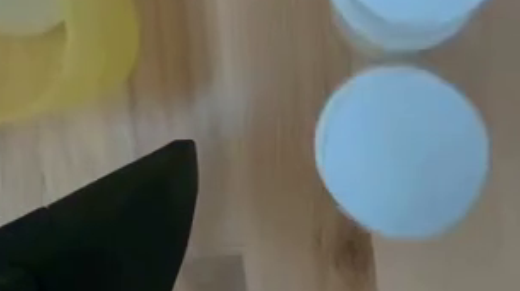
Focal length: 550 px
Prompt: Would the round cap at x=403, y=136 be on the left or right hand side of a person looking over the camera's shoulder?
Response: Right

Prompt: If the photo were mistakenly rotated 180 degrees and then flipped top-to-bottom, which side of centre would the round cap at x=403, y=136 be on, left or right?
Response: Left

